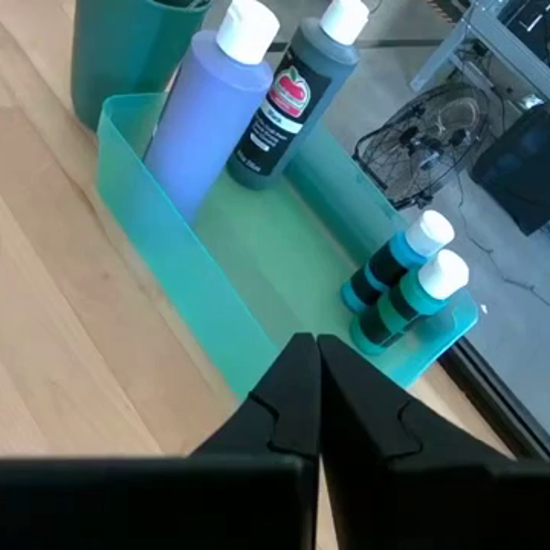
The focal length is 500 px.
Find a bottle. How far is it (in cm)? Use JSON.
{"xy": [222, 84], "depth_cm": 26.0}
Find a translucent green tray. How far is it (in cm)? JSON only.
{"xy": [252, 268], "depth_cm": 38.3}
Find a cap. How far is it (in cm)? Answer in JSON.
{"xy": [249, 25], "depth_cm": 25.4}
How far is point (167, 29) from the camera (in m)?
0.313
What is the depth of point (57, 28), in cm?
43.4
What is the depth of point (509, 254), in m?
2.357
